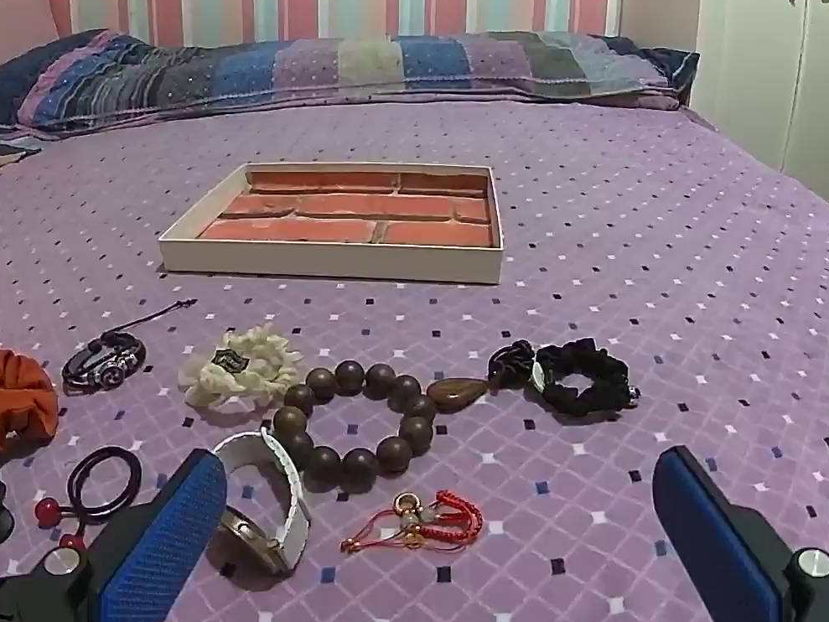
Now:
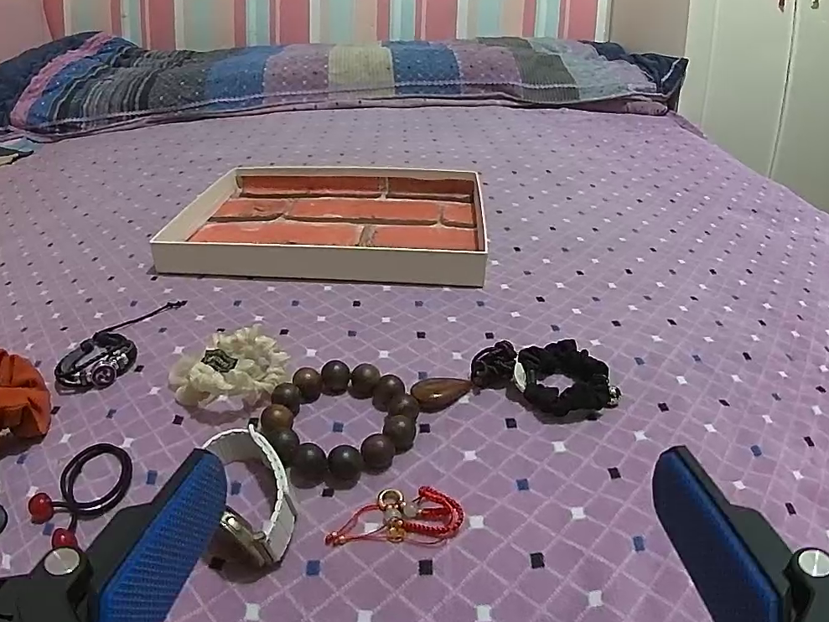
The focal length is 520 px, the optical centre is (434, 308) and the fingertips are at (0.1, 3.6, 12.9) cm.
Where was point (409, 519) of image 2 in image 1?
[427, 525]
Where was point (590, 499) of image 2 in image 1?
[611, 502]
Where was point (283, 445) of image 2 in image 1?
[297, 448]
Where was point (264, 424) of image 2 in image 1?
[277, 426]
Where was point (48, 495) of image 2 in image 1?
[55, 500]
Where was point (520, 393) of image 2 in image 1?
[539, 393]
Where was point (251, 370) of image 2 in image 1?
[263, 371]
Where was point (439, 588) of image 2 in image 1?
[458, 596]
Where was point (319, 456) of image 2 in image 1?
[334, 459]
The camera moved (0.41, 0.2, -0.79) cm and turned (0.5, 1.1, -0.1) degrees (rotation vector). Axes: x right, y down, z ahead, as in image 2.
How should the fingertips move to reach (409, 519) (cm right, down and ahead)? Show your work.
Same point in image 1: (427, 525)
Lens distortion: too large to triangulate
Depth by eye ~ 25.0 cm
Right of the camera ~ -1.3 cm
Down from the camera ~ 10.8 cm
Offset = (right, down, depth) - fingertips = (-1.3, 10.8, 25.0) - (0.1, 3.6, 12.9) = (-1.4, 7.2, 12.1) cm
Is that point where the fingertips would close? no
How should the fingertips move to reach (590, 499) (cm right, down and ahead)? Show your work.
Same point in image 1: (611, 502)
Lens distortion: too large to triangulate
Depth by eye ~ 25.9 cm
Right of the camera ~ 8.5 cm
Down from the camera ~ 10.3 cm
Offset = (right, down, depth) - fingertips = (8.5, 10.3, 25.9) - (0.1, 3.6, 12.9) = (8.4, 6.7, 13.0) cm
Is that point where the fingertips would close? no
